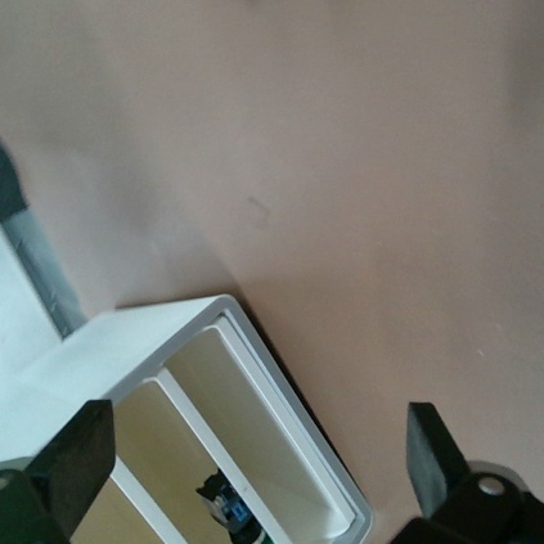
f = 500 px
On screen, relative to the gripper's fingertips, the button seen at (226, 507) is lower.
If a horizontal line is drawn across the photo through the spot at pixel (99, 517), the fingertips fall above it.
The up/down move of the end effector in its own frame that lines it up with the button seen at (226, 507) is 7.2 inches down.
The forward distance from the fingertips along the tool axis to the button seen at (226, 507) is 9.3 inches.
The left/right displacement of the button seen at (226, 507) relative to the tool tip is 1.8 inches left.
